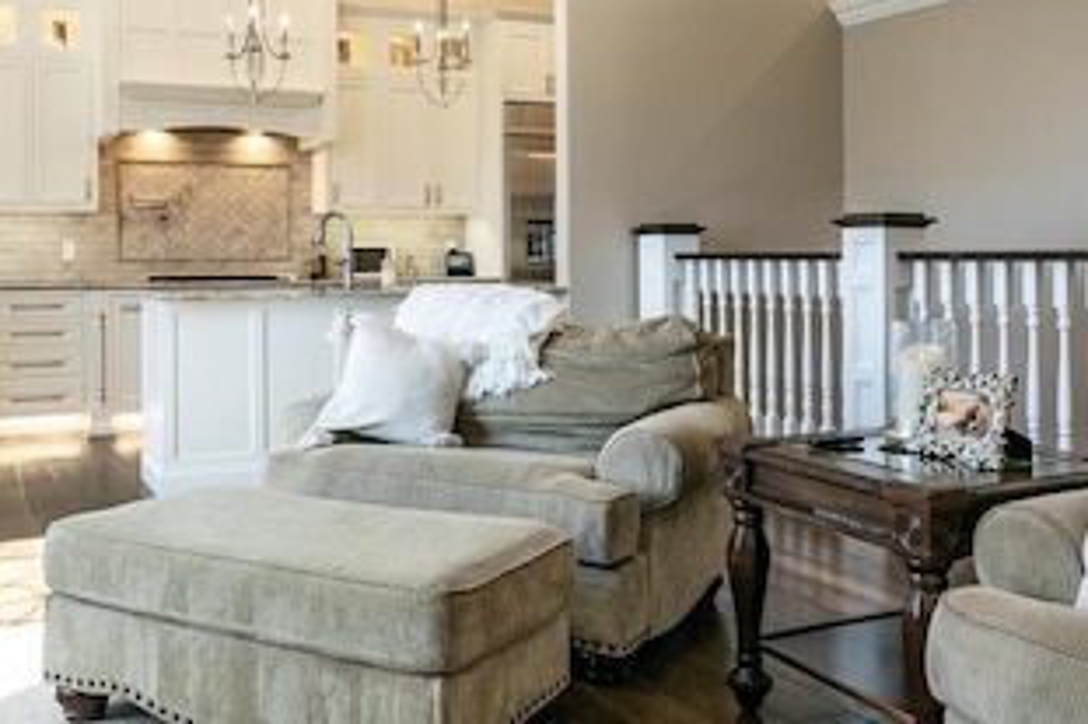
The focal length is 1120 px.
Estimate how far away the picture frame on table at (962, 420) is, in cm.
235.0
